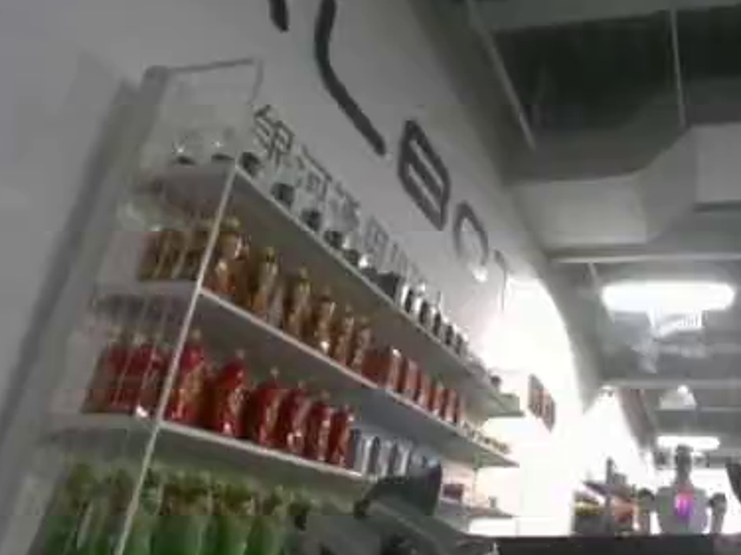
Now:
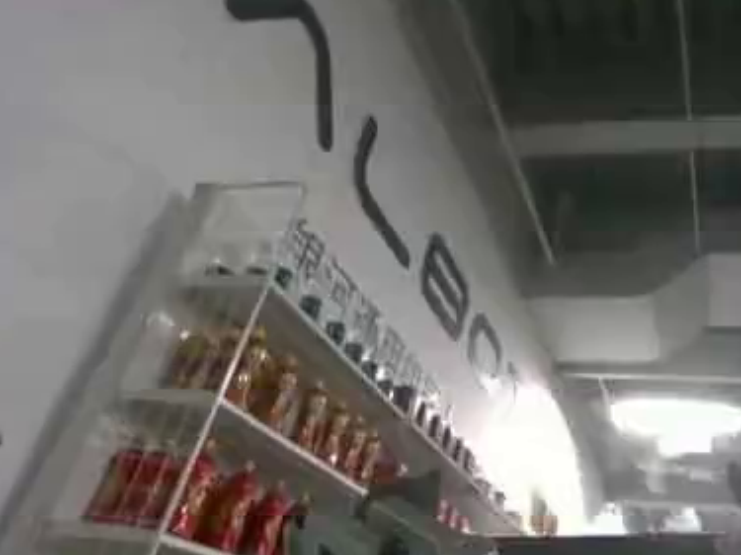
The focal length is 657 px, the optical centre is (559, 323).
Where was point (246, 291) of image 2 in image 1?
[211, 179]
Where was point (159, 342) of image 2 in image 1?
[130, 236]
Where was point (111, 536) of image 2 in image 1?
[111, 425]
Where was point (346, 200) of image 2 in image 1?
[312, 85]
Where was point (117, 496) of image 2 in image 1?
[111, 388]
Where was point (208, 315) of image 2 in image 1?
[176, 205]
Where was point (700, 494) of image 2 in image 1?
[693, 372]
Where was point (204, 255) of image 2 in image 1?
[165, 145]
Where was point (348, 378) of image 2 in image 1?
[331, 266]
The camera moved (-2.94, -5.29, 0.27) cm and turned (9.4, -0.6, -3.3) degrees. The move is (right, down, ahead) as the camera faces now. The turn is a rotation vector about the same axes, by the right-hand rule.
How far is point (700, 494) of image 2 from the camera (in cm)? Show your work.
Match in image 1: (693, 372)
Lens distortion: small
With the camera's turn undone = (693, 372) rotated by (-9.4, 0.6, 3.3) degrees = (698, 491)
Shift in y = 491 - 494 = -3 px, too small to triangulate
Depth by eye ≈ 773.0 cm
